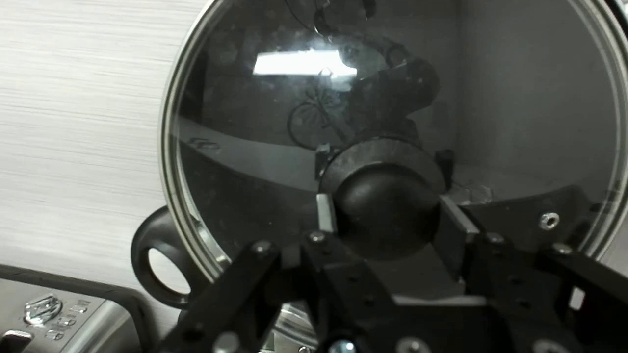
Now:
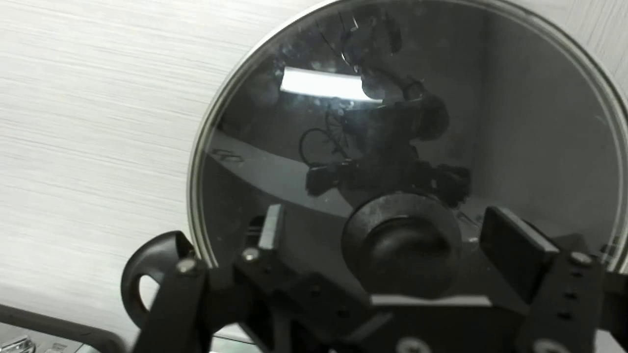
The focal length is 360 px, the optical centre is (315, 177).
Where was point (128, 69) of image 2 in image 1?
[101, 18]
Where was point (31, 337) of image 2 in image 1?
[57, 295]
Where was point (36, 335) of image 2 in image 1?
[62, 293]
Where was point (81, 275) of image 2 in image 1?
[96, 236]
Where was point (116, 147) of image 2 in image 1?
[105, 103]
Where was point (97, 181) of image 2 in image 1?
[94, 140]
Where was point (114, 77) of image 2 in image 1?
[90, 29]
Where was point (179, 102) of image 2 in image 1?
[156, 47]
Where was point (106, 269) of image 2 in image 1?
[117, 228]
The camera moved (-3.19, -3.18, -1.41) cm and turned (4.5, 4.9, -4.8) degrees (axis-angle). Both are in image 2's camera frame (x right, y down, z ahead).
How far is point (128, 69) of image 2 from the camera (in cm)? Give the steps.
In image 1: (101, 18)
Lens distortion: small
Corrected for the turn = (101, 18) rotated by (-4.5, -4.9, 4.8) degrees = (79, 24)
Disparity in x = 79 − 128 = -49 px
Pixels from centre = 79 − 315 = -236 px
Depth = (focal length × move right − pixels from centre × move ahead) / disparity = (360 × (-3.19) − (-236) × (-1.41)) / (-49) = (-1148.4 − 332.76) / (-49) = -1481.16 / (-49) = 30.2 cm
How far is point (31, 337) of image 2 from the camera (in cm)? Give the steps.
In image 1: (57, 295)
Lens distortion: small
Corrected for the turn = (57, 295) rotated by (-4.5, -4.9, 4.8) degrees = (-13, 311)
Disparity in x = -13 − 31 = -44 px
Pixels from centre = -13 − 315 = -328 px
Depth = (focal length × move right − pixels from centre × move ahead) / disparity = (360 × (-3.19) − (-328) × (-1.41)) / (-44) = (-1148.4 − 462.48) / (-44) = -1610.88 / (-44) = 36.6 cm
